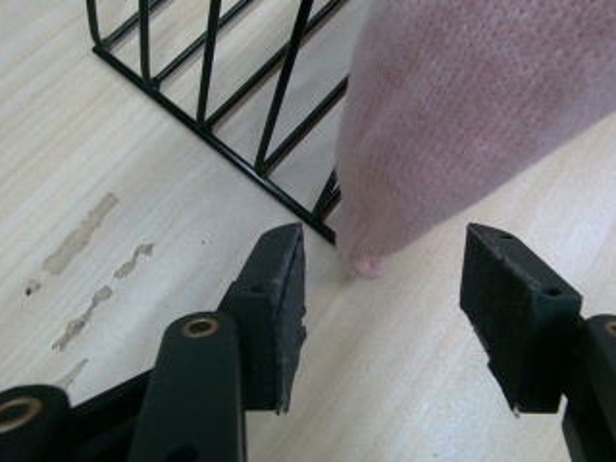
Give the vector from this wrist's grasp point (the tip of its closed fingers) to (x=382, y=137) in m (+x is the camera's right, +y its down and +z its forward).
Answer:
(-0.005, -0.028, -0.024)

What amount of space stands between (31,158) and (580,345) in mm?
210

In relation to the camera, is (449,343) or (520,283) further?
(449,343)

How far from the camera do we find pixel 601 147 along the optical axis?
0.613 ft

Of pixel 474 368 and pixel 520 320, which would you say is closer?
pixel 520 320

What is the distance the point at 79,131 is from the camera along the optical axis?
192 mm

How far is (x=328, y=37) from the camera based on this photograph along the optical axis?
204 mm

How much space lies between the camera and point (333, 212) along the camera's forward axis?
7.17 inches

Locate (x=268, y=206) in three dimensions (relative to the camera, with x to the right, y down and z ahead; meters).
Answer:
(-0.016, -0.010, 0.182)

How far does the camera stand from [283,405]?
82 millimetres

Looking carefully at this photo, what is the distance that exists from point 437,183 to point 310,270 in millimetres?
95

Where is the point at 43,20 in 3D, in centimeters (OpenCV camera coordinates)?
(-12.3, -9.9, 20.8)

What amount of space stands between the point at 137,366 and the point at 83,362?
20mm

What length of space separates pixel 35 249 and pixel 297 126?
119mm

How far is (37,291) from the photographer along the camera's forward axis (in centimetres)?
17.5

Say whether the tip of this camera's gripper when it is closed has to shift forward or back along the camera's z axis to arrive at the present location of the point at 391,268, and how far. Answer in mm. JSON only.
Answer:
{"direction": "forward", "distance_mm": 63}

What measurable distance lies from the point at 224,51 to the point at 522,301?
18.1 cm

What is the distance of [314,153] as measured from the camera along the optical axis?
0.189m

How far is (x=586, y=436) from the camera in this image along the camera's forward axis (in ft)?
0.200

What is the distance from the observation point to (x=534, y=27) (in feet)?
0.195

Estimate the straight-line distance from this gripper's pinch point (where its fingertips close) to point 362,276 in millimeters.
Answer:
61

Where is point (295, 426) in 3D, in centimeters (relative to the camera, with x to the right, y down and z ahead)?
(-0.4, 7.5, 16.2)

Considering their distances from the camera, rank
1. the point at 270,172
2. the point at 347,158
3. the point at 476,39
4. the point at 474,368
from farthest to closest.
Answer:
the point at 270,172, the point at 474,368, the point at 347,158, the point at 476,39

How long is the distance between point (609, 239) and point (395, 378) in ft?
0.381

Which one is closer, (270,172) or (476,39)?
(476,39)

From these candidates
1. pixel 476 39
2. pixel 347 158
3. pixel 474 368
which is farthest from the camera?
pixel 474 368

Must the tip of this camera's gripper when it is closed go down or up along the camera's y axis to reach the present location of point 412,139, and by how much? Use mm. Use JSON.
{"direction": "up", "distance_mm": 26}
